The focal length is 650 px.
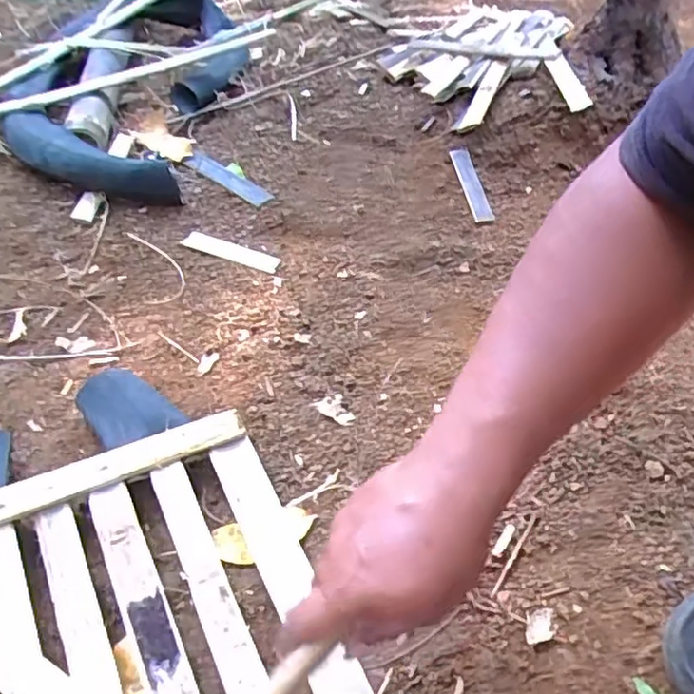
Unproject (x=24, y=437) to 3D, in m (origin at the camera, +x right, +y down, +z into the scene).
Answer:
(-0.293, 0.082, 0.594)

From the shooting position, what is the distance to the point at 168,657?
1.448 ft

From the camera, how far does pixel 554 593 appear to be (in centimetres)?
50.7

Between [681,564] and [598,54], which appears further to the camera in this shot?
[598,54]

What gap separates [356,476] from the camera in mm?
574

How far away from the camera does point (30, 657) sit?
0.449 m

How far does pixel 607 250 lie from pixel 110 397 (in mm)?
427

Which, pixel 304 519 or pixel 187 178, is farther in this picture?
pixel 187 178

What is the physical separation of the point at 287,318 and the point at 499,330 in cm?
35.1

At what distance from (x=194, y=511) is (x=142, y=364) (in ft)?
0.618

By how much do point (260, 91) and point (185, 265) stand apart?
39.8 centimetres

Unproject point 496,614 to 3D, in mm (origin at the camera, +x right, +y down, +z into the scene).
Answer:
(113, 202, 493)

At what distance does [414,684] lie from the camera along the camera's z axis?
1.510 feet

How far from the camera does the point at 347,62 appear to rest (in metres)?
1.017

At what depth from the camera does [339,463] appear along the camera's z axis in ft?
1.915

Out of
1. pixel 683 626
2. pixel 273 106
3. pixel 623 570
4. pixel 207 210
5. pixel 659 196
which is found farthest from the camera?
pixel 273 106

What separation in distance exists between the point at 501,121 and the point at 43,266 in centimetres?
58.8

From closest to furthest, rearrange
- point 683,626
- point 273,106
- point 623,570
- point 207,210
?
point 683,626
point 623,570
point 207,210
point 273,106

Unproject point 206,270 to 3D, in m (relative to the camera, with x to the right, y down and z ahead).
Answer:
(-0.159, -0.087, 0.744)

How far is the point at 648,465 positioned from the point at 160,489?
0.418 metres

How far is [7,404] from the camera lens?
61.8 centimetres

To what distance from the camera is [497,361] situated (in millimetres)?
361

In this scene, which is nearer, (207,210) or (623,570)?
(623,570)
